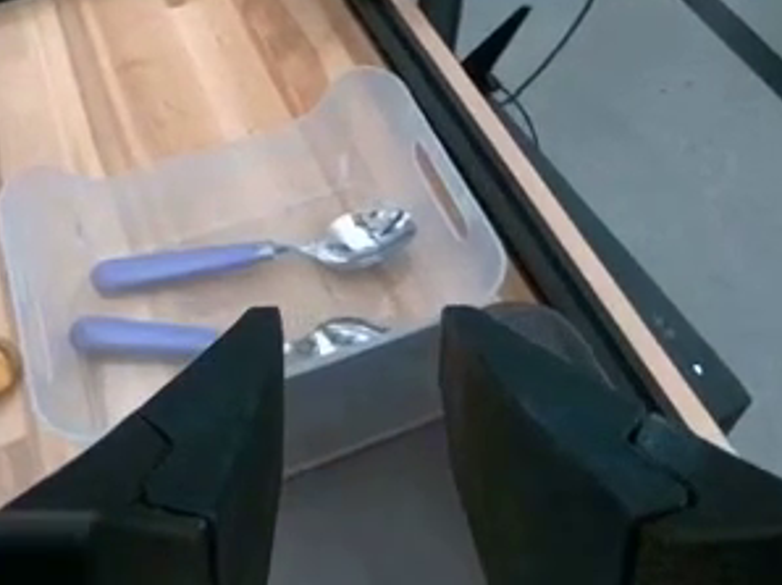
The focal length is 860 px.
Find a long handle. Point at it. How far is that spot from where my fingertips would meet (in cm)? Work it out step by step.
Where the fingertips would meet: at (375, 334), depth ≈ 10.9 cm
Long handle: at (122, 276), depth ≈ 43.5 cm
Ahead = object depth − fingertip depth = 43.5 − 10.9 = 32.6 cm
Right of the fingertips ≈ -9.7 cm
Down from the fingertips ≈ 2.6 cm
Straight-line distance = √(ahead² + right² + down²) = √(32.6² + (-9.7)² + 2.6²) = 34.1 cm
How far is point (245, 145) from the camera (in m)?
0.492
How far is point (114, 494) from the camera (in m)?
0.060
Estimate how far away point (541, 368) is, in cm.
8.6
